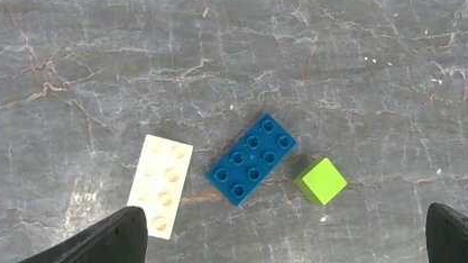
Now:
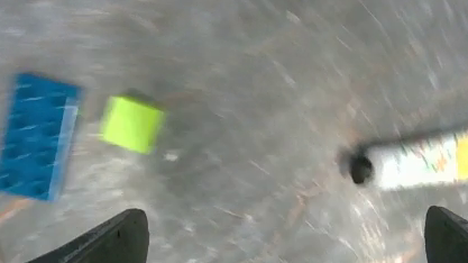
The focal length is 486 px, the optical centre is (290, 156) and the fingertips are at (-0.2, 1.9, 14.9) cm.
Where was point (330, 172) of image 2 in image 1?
out of view
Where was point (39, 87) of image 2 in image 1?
[275, 127]
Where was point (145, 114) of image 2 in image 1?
[338, 179]
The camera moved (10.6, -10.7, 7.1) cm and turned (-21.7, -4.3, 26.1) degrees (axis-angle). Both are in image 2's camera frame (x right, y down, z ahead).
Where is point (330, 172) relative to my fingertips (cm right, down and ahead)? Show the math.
Match in image 1: out of view, so can't triangulate
Depth ≈ 29.9 cm
Right of the camera = (x - centre x) · depth / focal length = (330 - 290) · 29.9 / 486 = 2.5 cm
Down from the camera = (y - centre y) · depth / focal length = (172 - 156) · 29.9 / 486 = 1.0 cm
From the fingertips = (right, down, depth) - fingertips = (2.5, 1.0, 29.9) - (-0.2, 1.9, 14.9) = (2.7, -0.9, 15.0) cm
Between the fingers? no
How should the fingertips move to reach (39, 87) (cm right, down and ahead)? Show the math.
Match in image 1: (275, 127)
Lens distortion: small
Corrected for the turn = (275, 127) rotated by (21.7, 4.3, -26.1) degrees = (254, -62)
Shift in x = 254 - 39 = 215 px
Pixels from centre = 254 - 290 = -36 px
Depth = (focal length · move right - pixels from centre · move ahead) / shift = (486 · 10.6 - (-36) · 7.1) / 215 = (5151.6 - (-255.6)) / 215 = 5407.2 / 215 = 25.1 cm
Right of the camera = (x - centre x) · depth / focal length = (39 - 290) · 25.1 / 486 = -13.0 cm
Down from the camera = (y - centre y) · depth / focal length = (87 - 156) · 25.1 / 486 = -3.6 cm
From the fingertips = (right, down, depth) - fingertips = (-13.0, -3.6, 25.1) - (-0.2, 1.9, 14.9) = (-12.8, -5.5, 10.2) cm
Between the fingers? no
